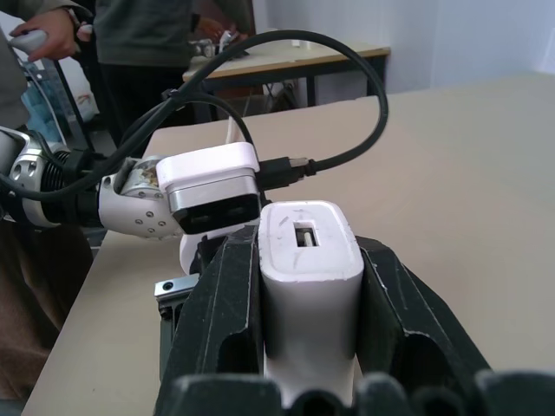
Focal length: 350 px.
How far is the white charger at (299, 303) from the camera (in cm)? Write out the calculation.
Actual size ≈ 2.0 cm
Endpoints: (264, 304), (357, 302)
Size in pixels = √((357 - 264)² + (304 - 302)²) = 93 px
Distance = focal length · actual size / size in pixels = 350 · 2.0 / 93 = 7.5 cm
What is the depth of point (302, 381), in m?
0.083
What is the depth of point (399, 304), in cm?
6.3
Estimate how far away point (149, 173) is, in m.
0.279
